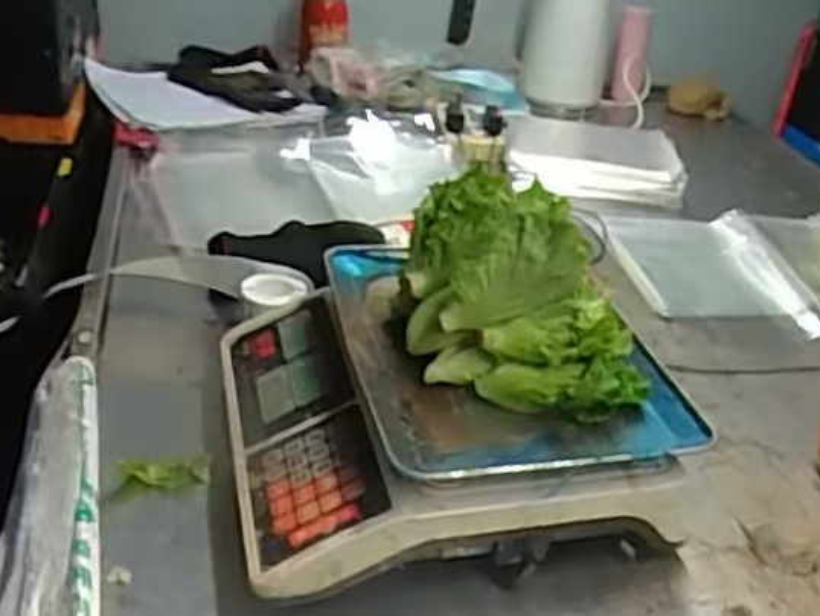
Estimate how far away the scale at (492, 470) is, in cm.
77.1
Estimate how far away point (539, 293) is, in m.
0.653
